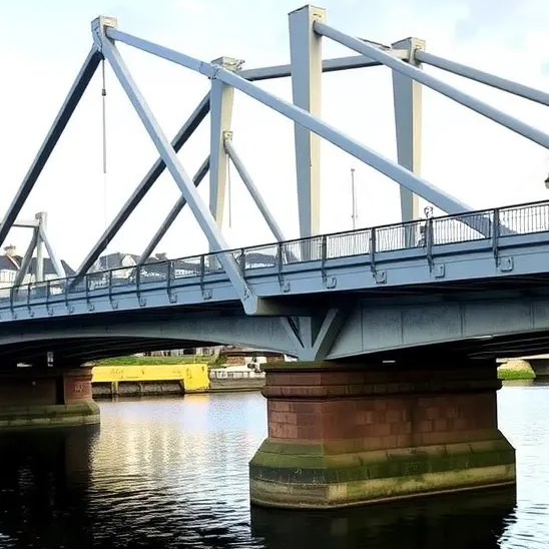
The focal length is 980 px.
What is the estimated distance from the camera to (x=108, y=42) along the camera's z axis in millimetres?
45839

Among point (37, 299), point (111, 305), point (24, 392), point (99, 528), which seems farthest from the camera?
point (24, 392)

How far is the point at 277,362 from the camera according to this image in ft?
100

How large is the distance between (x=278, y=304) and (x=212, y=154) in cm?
978

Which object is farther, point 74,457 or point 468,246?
point 74,457

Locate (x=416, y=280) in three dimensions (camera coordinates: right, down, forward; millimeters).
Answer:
(3555, 149, 24783)

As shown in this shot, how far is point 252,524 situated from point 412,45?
19.5 metres

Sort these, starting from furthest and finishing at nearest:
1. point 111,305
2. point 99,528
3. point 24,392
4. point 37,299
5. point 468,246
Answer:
point 24,392, point 37,299, point 111,305, point 99,528, point 468,246

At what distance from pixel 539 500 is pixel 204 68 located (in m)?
20.4

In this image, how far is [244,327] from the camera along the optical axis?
1356 inches

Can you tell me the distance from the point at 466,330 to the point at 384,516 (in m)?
5.93

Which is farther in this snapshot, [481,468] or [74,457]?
[74,457]

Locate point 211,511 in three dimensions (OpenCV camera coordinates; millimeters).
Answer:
(-1979, 7516, 30539)

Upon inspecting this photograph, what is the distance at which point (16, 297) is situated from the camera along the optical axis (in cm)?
4922

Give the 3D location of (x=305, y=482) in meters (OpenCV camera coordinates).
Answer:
(0.93, 6.29, 29.29)

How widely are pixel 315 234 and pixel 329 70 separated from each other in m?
11.5

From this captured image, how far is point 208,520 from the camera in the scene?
1135 inches

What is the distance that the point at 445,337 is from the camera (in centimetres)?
2706

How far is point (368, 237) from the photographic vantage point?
27.4 metres

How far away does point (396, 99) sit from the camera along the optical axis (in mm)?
37436

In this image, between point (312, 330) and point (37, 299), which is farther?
point (37, 299)

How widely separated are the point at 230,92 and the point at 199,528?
18529mm

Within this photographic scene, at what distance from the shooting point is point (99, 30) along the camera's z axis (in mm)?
46009
